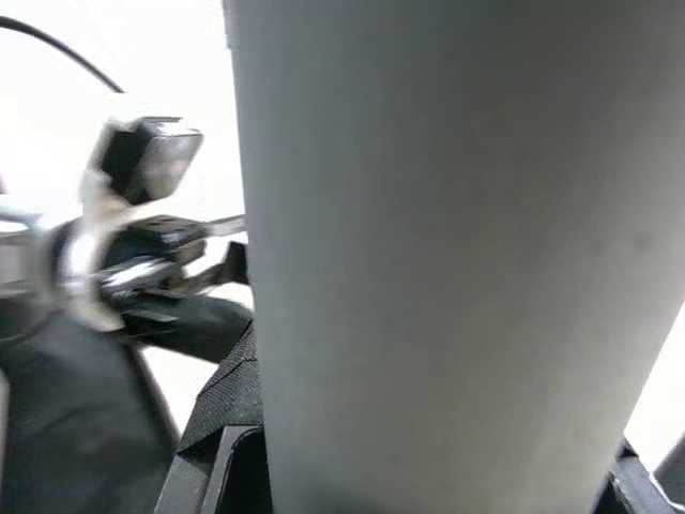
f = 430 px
point 3,460 distance from viewpoint: 22.6 centimetres
point 465,157 observed depth: 3.9 centimetres
measured depth of point 82,394: 26.3 centimetres
depth order point 2,452 vs point 294,132 - farther: point 2,452
measured depth of point 422,58: 3.7 centimetres
